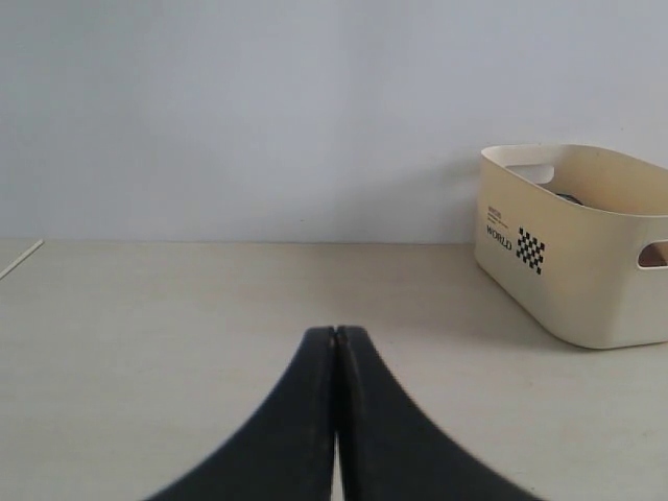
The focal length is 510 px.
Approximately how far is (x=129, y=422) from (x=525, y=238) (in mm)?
394

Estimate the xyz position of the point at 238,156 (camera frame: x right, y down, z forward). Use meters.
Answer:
(-0.114, -0.087, 0.625)

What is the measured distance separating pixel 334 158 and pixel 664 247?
1.163ft

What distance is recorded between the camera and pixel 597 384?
435 mm

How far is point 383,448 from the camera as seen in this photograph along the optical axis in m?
0.070

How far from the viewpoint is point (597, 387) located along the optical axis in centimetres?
43.1

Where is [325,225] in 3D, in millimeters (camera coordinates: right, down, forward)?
(-9, -2, 672)

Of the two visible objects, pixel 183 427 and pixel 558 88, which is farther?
pixel 558 88

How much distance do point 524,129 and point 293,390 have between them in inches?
23.96

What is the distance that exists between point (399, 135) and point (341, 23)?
0.472 feet

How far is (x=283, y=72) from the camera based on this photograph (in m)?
0.585

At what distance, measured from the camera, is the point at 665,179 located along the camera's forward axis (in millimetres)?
554

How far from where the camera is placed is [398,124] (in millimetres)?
616

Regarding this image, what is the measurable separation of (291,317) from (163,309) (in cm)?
13.2

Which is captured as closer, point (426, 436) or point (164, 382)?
point (426, 436)

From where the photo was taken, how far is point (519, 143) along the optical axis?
634 millimetres

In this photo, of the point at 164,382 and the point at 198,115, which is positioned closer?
the point at 164,382

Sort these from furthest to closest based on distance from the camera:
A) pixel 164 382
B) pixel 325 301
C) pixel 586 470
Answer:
pixel 325 301 → pixel 164 382 → pixel 586 470

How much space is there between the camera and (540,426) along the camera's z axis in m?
0.389

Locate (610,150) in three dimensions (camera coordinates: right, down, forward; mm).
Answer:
(334, -92, 623)

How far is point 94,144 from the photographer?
24.14 inches

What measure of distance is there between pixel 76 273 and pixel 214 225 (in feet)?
0.548

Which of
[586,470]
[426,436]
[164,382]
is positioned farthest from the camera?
[164,382]
